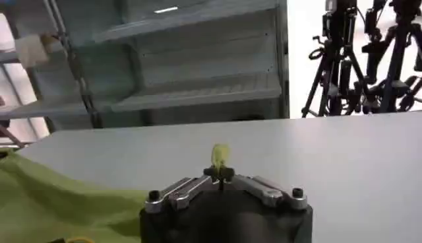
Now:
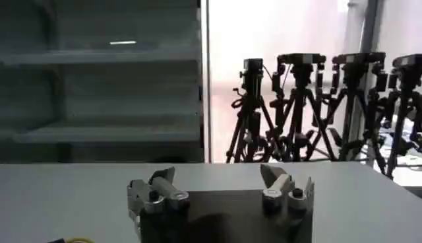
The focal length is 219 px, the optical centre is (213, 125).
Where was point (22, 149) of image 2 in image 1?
[117, 117]
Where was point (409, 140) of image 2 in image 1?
out of view
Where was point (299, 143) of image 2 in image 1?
[396, 92]
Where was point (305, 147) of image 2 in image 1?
[402, 97]
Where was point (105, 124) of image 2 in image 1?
[181, 89]
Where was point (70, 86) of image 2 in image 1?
[145, 56]
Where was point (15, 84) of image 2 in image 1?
[104, 60]
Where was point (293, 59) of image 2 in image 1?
out of view
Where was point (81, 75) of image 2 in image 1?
[153, 44]
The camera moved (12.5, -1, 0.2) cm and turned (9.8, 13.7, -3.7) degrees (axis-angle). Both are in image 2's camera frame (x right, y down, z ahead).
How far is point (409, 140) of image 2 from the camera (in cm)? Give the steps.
Match in image 1: out of view, so can't triangulate
Depth by eye ~ 108.4 cm
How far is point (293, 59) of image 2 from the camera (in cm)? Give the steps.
Match in image 1: out of view, so can't triangulate
Depth by eye ~ 106.7 cm
